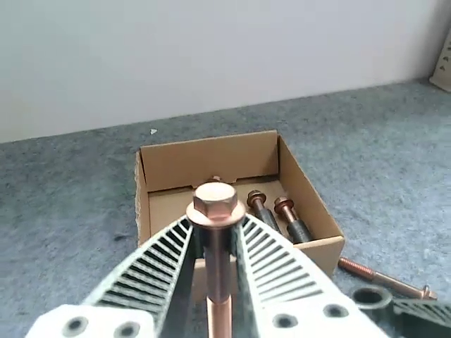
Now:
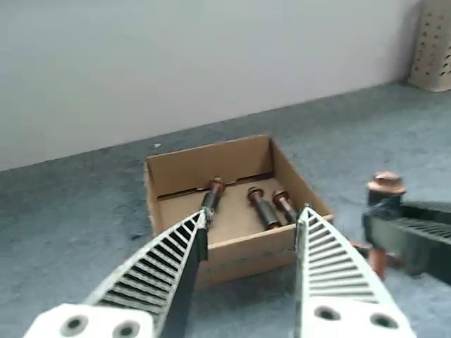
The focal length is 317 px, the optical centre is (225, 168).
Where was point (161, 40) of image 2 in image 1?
[166, 14]
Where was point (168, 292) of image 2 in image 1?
on the gripper
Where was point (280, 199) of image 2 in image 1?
[284, 208]
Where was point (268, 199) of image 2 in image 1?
[270, 207]
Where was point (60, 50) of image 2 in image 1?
[51, 16]
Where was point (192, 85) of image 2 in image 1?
[196, 67]
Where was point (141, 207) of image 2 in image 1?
[130, 202]
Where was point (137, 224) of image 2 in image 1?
[124, 222]
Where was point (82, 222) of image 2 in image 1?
[63, 214]
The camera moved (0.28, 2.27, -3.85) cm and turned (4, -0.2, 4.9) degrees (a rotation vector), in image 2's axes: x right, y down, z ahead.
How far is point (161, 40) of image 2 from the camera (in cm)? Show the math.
Same point in image 1: (166, 14)
Lens distortion: small
Without the rotation = (166, 14) rotated by (-4, 0.2, -4.9) degrees = (157, 46)
Parallax in y = 46 - 40 = 6 px, too small to triangulate
Estimated depth ~ 43.9 cm
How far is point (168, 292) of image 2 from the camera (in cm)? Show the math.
Same point in image 1: it moves with the camera, so can't triangulate
Estimated depth ~ 8.9 cm
